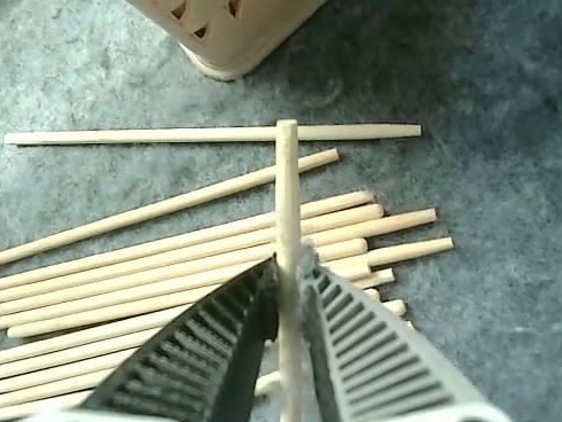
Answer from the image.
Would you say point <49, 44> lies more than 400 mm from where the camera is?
No
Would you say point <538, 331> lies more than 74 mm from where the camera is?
Yes
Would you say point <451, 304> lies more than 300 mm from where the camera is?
No
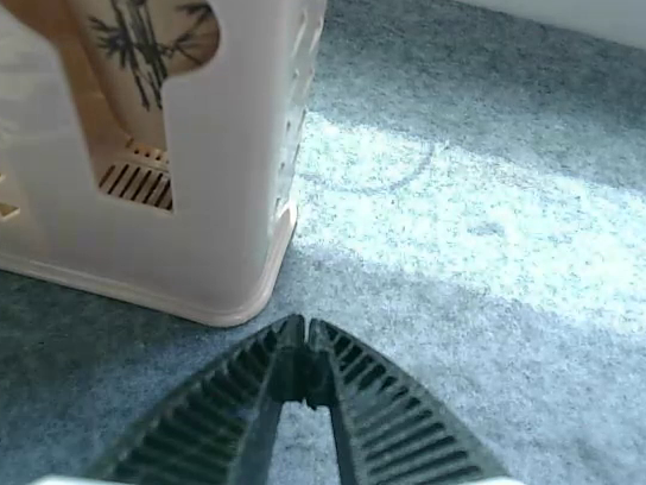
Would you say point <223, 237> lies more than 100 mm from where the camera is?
Yes
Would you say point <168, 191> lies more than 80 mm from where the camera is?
Yes
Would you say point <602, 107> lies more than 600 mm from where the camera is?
No
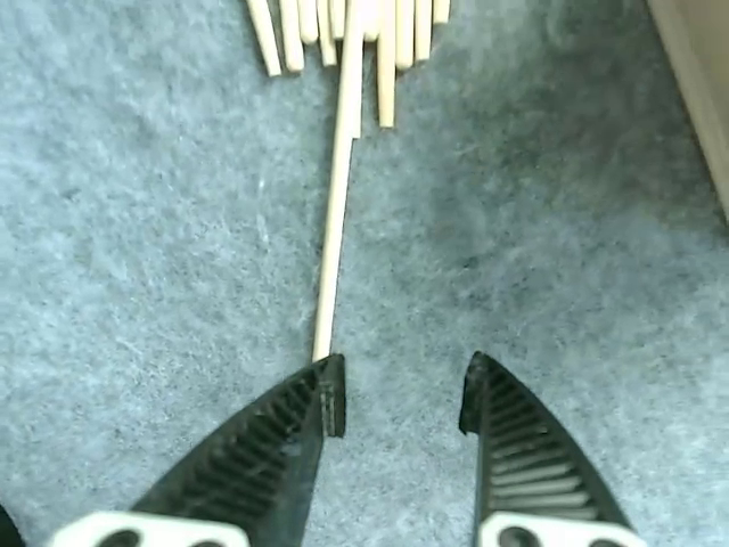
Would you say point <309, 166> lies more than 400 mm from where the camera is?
No
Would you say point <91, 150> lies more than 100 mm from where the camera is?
Yes
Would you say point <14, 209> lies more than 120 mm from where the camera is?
Yes
